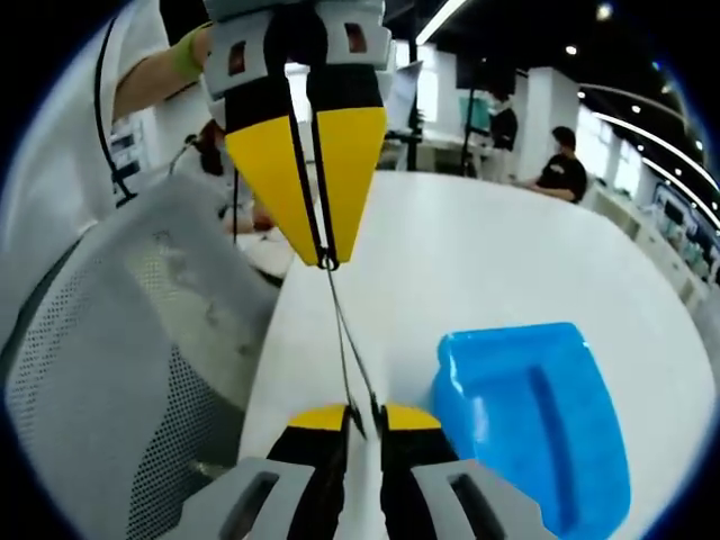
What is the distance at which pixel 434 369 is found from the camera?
17.2cm

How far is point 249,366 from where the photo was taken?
19.3cm

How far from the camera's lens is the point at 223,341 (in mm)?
180

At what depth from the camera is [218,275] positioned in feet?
0.60

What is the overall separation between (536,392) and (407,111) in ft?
2.29

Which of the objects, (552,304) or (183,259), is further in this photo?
(552,304)

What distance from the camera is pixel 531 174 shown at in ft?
8.52

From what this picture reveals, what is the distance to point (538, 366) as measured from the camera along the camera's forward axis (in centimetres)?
15.3

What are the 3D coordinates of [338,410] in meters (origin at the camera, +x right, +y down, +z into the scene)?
(-0.011, 0.054, 0.095)

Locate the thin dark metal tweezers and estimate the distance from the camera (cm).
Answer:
(340, 338), 19.3 cm

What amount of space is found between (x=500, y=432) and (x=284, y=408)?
155 mm

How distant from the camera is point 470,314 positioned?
21.5cm

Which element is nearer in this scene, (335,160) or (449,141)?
(335,160)

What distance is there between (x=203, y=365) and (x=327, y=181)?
0.594 ft

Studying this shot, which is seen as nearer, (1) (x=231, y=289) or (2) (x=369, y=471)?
(2) (x=369, y=471)

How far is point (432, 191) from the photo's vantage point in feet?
1.58

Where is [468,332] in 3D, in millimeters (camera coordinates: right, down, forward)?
(64, 28, 133)

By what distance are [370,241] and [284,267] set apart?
334 millimetres
